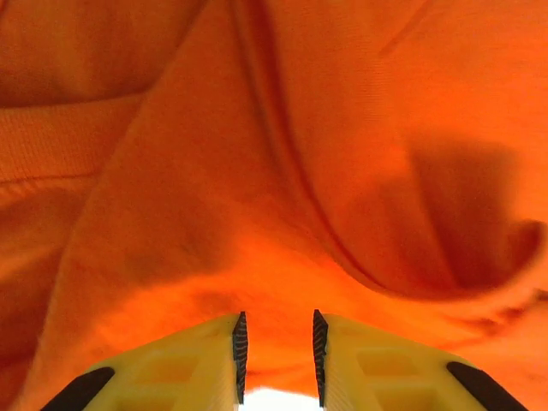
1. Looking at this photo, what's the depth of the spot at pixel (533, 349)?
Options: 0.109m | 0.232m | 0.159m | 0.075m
0.159m
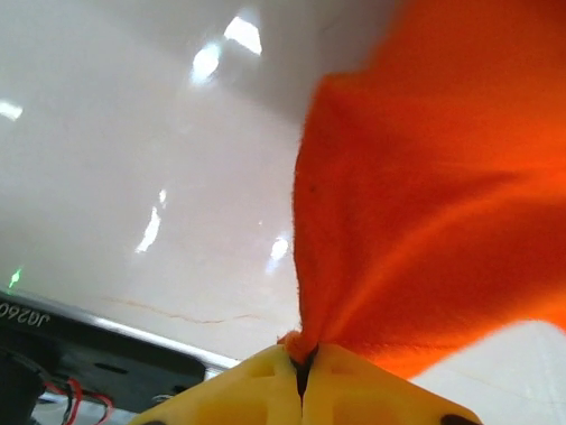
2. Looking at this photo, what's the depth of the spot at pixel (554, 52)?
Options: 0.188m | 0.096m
0.096m
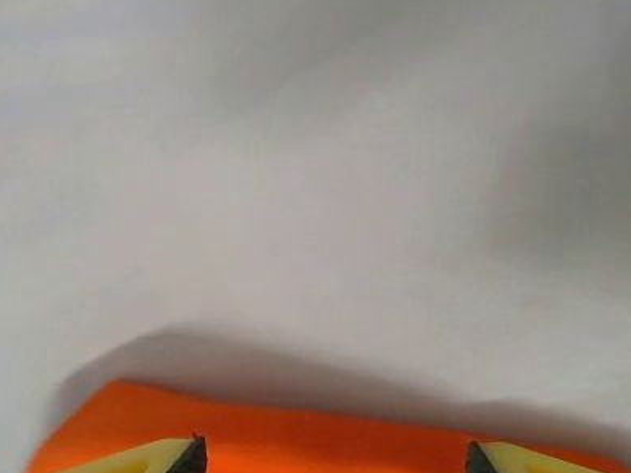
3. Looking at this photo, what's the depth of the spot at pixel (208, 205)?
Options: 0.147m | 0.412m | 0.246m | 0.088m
0.147m
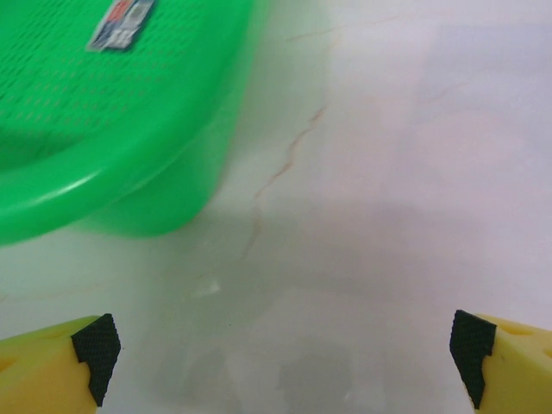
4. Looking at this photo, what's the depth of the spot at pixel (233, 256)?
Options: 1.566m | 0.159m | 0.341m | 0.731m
0.159m
